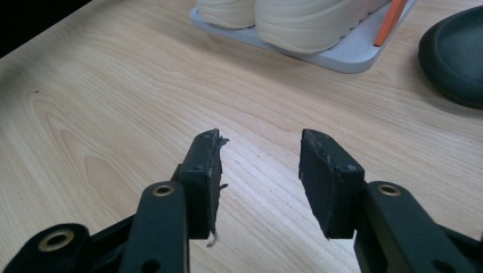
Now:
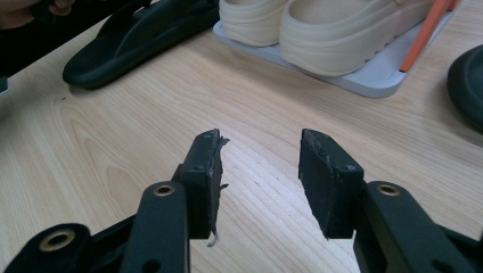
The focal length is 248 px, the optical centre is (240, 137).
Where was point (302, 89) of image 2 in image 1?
[280, 69]
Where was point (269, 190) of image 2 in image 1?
[250, 168]
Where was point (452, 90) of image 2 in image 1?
[423, 60]
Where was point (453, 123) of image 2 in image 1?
[426, 93]
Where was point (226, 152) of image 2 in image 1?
hidden
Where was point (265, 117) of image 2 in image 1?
[245, 98]
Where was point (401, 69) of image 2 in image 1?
[375, 44]
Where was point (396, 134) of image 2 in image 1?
[373, 107]
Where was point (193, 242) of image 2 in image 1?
hidden
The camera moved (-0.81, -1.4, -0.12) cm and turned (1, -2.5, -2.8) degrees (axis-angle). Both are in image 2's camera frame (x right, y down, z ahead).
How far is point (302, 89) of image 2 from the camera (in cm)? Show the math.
Same point in image 1: (280, 69)
Lens distortion: small
Without the rotation = (280, 69) rotated by (-1, 2.5, 2.8) degrees = (294, 75)
Parallax in y = 75 - 89 = -14 px
Pixels from centre = 75 - 137 = -62 px
Depth = (focal length × move down - pixels from centre × move ahead) / parallax = (248 × (-1.4) - (-62) × (-0.12)) / (-14) = (-347.2 - 7.44) / (-14) = -354.64 / (-14) = 25.3 cm
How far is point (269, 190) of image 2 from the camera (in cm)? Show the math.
Same point in image 1: (250, 168)
Lens distortion: small
Without the rotation = (250, 168) rotated by (-1, 2.5, 2.8) degrees = (259, 173)
Parallax in y = 173 - 190 = -17 px
Pixels from centre = 173 - 137 = 36 px
Depth = (focal length × move down - pixels from centre × move ahead) / parallax = (248 × (-1.4) - 36 × (-0.12)) / (-17) = (-347.2 - (-4.32)) / (-17) = -342.88 / (-17) = 20.2 cm
